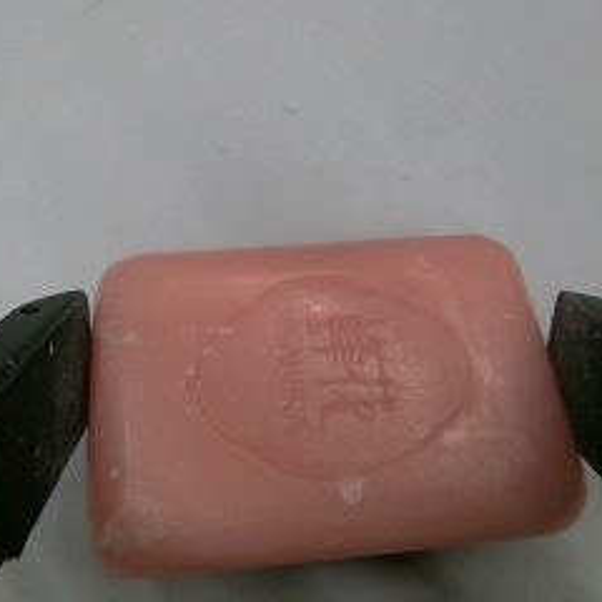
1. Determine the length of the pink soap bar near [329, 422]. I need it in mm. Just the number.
69
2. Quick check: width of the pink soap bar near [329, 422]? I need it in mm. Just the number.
45
